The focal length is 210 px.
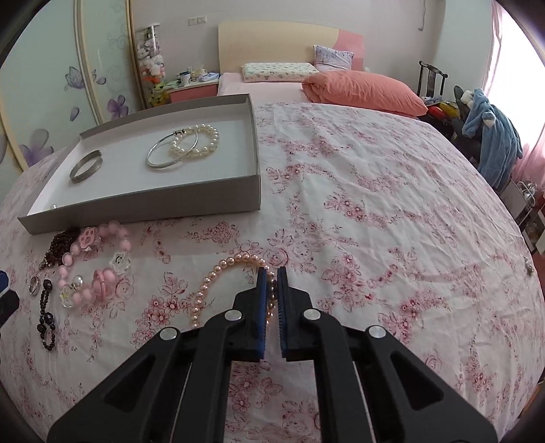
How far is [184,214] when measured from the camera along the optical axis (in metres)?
0.15

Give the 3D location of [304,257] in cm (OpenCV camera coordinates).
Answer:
(2.1, 2.4, 13.9)

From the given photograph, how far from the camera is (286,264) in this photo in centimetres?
13.5

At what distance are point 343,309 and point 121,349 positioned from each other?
0.14 m

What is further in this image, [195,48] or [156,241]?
[195,48]

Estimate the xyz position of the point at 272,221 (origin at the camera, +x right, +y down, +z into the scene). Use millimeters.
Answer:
(0, 0, 157)

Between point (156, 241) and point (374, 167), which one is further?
point (374, 167)

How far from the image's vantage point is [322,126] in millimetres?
268

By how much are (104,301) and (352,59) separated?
2431 mm

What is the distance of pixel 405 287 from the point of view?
121 millimetres

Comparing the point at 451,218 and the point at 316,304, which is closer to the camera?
the point at 316,304

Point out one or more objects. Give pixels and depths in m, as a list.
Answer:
- white bedsheet (375, 204): 0.172 m
- grey tray (143, 201): 0.135 m

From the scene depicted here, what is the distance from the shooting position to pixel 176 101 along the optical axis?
1.53m

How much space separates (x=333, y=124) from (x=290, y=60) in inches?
77.01

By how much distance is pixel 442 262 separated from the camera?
13.2 centimetres

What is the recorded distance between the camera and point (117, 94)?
3.856 ft

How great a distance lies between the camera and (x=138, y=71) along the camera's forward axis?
4.491 ft

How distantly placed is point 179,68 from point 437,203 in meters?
2.29
